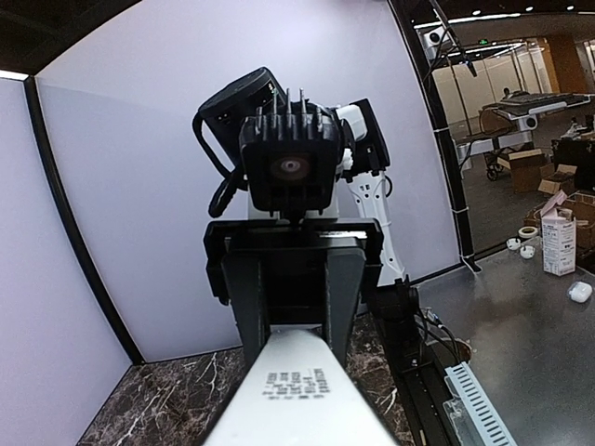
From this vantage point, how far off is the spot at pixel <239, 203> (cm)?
approx. 74.6 centimetres
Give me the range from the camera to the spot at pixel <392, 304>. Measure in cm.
approx. 51.9 centimetres
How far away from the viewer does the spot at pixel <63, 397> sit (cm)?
approx. 55.6 centimetres
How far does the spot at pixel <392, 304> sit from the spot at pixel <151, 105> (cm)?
approx. 70.5 centimetres
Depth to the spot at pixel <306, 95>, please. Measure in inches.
approx. 27.0 inches
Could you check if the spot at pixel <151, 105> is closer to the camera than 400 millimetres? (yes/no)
no
